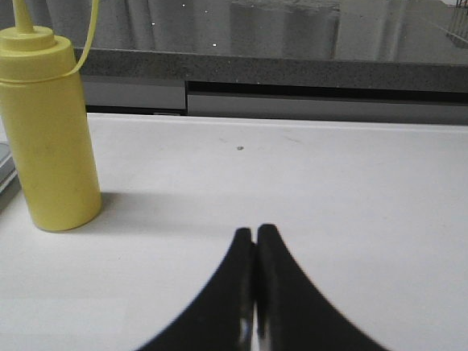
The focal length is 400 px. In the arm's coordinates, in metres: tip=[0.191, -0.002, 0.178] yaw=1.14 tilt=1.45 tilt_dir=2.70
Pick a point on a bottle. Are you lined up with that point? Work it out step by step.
Bottle: pixel (42, 97)
Going straight down, the gripper lands: below the picture
Offset right in the picture ≈ -0.159 m
Offset up in the picture ≈ 0.190 m
Picture right, in the arm's axes = (cos(yaw), sin(yaw)) = (cos(1.14), sin(1.14)) = (0.418, 0.909)
Picture up, in the arm's axes = (-sin(yaw), cos(yaw)) = (-0.909, 0.418)
Move = offset right × picture right + offset up × picture up = -0.159 × (0.418, 0.909) + 0.190 × (-0.909, 0.418) = (-0.239, -0.065) m
Target = tip + move = (0.191, -0.002) + (-0.239, -0.065) = (-0.048, -0.067) m
Distance to move = √((-0.239)² + (-0.065)²) = 0.248 m
Lined up (within 0.02 m)? 0.248 ≥ 0.02, so no
